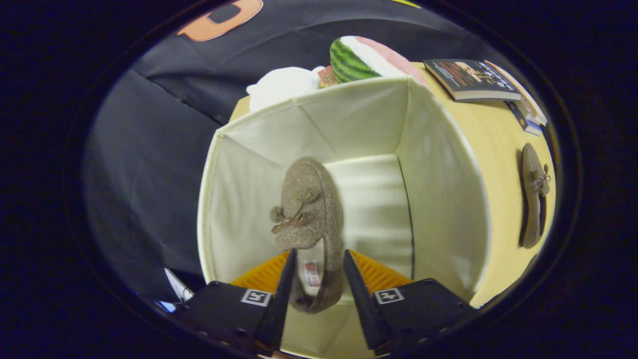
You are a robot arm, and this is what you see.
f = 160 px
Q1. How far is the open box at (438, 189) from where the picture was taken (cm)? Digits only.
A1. 10.5

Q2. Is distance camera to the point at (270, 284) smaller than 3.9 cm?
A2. Nope.

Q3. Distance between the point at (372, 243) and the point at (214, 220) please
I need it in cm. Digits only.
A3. 19.7

